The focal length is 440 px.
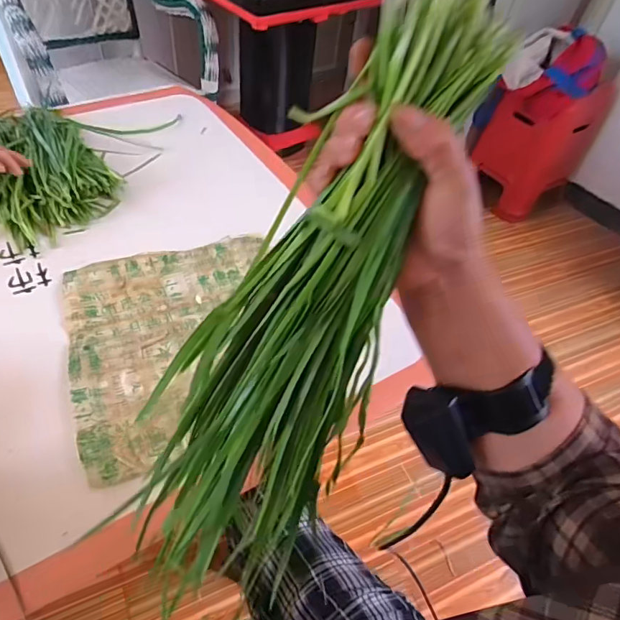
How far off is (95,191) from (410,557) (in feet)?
3.481

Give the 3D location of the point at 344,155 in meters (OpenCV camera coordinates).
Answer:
(0.017, -0.077, 0.232)

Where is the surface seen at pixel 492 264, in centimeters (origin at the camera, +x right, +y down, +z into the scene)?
(10.9, -2.7, 27.4)

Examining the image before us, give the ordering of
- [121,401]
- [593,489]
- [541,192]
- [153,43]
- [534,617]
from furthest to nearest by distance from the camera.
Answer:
[153,43] > [541,192] > [121,401] > [593,489] > [534,617]

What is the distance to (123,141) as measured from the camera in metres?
0.766

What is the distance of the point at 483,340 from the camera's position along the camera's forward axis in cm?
28.4

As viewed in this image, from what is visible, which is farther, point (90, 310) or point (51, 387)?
point (90, 310)

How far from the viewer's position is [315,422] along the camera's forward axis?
0.872ft

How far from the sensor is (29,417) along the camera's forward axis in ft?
1.411

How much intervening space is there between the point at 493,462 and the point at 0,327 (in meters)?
0.527

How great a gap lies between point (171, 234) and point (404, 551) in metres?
0.954

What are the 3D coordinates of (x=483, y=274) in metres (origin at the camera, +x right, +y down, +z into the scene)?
(0.105, -0.020, 0.275)

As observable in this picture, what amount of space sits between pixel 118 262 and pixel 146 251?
0.044 metres

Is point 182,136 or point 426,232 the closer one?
point 426,232

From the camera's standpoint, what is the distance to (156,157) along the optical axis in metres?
0.742

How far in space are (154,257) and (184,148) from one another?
271mm

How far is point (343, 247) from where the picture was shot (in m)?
0.229

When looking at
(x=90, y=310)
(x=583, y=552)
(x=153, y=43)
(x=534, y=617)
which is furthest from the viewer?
(x=153, y=43)

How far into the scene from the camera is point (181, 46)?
1.952m

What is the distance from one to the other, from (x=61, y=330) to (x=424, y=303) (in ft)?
1.392

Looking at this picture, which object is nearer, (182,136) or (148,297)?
(148,297)

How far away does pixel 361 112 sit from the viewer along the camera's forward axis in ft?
0.755

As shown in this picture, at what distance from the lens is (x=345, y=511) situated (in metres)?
1.146
